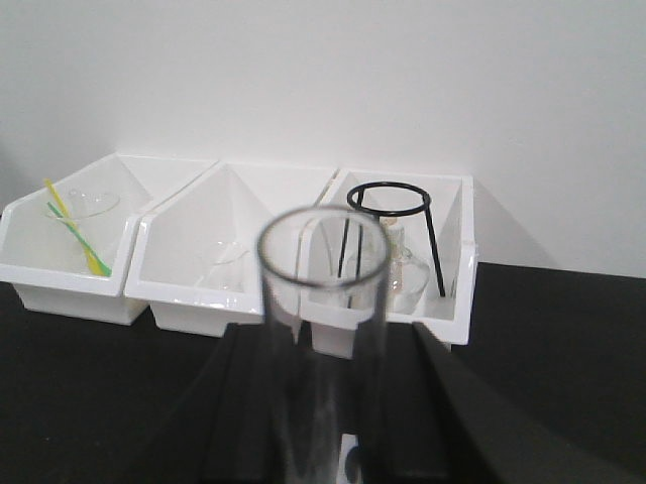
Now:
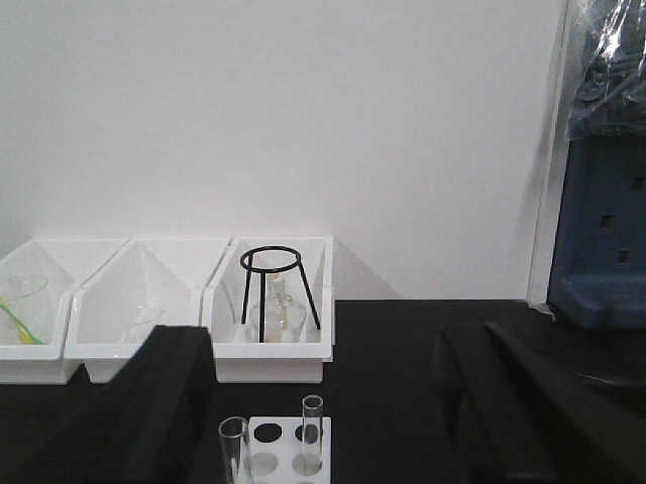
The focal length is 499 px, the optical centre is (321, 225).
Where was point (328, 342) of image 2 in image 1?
[465, 321]
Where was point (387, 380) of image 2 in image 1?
[543, 384]
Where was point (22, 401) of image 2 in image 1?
[78, 341]
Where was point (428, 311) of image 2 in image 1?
[600, 290]
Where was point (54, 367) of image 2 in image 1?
[115, 304]
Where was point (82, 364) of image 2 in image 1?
[148, 306]
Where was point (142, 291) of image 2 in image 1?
[229, 225]
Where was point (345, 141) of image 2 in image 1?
[509, 39]
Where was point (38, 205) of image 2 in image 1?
[120, 113]
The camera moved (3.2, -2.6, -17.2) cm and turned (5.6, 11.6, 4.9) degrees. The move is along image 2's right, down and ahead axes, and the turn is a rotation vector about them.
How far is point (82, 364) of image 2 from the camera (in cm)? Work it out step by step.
Same point in image 1: (148, 306)
Lens distortion: small
With the camera's turn undone = (148, 306) rotated by (-5.6, -11.6, -4.9) degrees = (30, 389)
Disparity in x = 30 - 82 = -52 px
Pixels from centre = 30 - 321 = -291 px
Depth = (focal length · move right - pixels from centre · move ahead) / disparity = (499 · 3.2 - (-291) · (-17.2)) / (-52) = (1596.8 - 5005.2) / (-52) = -3408.4 / (-52) = 65.5 cm
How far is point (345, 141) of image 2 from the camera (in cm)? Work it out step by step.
Same point in image 1: (509, 39)
Lens distortion: small
With the camera's turn undone = (509, 39) rotated by (-5.6, -11.6, -4.9) degrees = (384, 91)
Disparity in y = 91 - 141 = -50 px
Pixels from centre = 91 - 225 = -134 px
Depth = (focal length · move down - pixels from centre · move ahead) / disparity = (499 · (-2.6) - (-134) · (-17.2)) / (-50) = (-1297.4 - 2304.8) / (-50) = -3602.2 / (-50) = 72.0 cm
